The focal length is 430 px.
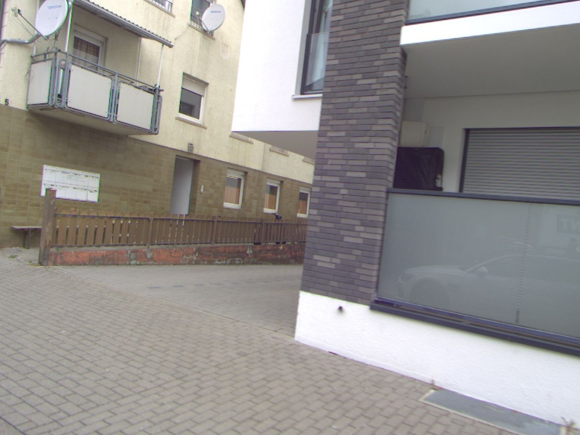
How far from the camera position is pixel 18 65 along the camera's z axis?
33.2 feet

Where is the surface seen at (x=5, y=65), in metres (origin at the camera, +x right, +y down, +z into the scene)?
(-5.98, -3.10, 9.93)

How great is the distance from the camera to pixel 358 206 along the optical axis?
4690mm

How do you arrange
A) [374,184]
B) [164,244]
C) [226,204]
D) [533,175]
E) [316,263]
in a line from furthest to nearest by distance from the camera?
[226,204]
[164,244]
[533,175]
[316,263]
[374,184]

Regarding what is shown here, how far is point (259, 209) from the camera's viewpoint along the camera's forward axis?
55.6ft

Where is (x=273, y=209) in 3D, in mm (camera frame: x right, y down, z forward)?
(-615, -325, 18048)

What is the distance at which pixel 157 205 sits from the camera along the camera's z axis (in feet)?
43.0

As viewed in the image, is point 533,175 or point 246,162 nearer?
point 533,175

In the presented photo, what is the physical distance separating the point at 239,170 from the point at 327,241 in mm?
11194

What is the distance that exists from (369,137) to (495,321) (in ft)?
7.19

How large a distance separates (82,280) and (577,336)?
7.26 m

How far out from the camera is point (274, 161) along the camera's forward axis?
17352 millimetres

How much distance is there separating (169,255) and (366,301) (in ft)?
23.8

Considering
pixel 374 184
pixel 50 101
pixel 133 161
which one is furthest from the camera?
pixel 133 161

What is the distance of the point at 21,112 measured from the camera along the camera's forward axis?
33.4 feet

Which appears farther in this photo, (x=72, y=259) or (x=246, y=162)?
(x=246, y=162)

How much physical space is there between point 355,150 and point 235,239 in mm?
8512

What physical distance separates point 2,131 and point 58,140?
44.9 inches

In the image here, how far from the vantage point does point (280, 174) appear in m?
17.8

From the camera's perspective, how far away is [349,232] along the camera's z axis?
4.74 metres

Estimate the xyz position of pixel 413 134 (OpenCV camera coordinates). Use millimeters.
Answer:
(1693, -1093, 5830)

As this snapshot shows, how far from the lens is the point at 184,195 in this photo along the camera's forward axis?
14903 mm
